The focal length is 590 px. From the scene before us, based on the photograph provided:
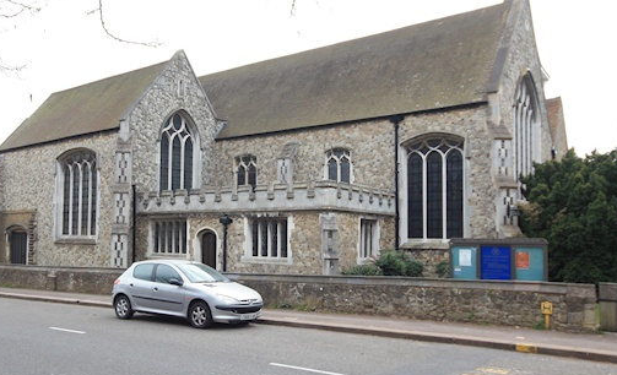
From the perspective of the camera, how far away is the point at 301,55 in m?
32.6

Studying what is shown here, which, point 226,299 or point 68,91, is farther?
point 68,91

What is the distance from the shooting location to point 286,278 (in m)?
15.7

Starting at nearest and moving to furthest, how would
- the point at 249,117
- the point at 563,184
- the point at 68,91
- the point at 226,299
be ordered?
1. the point at 226,299
2. the point at 563,184
3. the point at 249,117
4. the point at 68,91

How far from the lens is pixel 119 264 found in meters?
25.3

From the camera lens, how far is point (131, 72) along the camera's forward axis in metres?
32.1

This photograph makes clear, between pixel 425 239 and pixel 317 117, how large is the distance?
730 centimetres

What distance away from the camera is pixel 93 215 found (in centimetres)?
2822

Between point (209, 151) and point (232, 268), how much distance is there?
9413mm

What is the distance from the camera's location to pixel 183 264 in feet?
45.0

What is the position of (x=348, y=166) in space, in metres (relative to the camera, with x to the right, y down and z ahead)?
(1.70, -0.91, 24.53)

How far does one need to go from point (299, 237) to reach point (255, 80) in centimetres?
1510

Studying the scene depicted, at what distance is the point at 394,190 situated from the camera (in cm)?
2303

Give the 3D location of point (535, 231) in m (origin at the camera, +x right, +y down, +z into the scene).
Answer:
(7.59, 1.45, 19.56)

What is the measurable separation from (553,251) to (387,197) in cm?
644

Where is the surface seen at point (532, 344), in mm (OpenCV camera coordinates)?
(3903, 2736, 10218)

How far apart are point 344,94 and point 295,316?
47.0 ft

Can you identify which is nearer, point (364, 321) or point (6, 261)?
point (364, 321)

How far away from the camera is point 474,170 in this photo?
21084 mm

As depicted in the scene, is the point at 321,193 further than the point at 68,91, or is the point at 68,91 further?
the point at 68,91

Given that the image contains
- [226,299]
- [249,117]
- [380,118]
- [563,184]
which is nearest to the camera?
[226,299]

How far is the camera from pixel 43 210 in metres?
30.4

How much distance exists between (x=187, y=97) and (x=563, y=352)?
22.8 m
